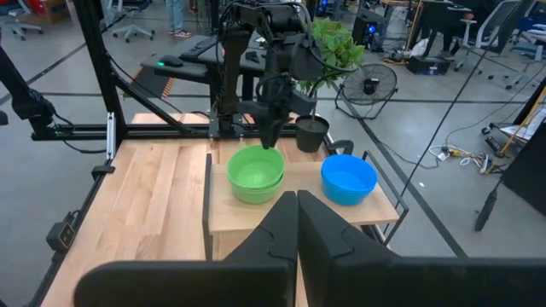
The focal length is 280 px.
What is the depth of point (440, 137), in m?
2.745
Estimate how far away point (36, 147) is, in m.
2.048
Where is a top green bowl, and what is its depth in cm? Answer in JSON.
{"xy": [257, 163], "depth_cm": 62.9}
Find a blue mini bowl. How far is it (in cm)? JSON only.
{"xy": [347, 173], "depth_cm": 63.1}
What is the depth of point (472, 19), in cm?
391.2
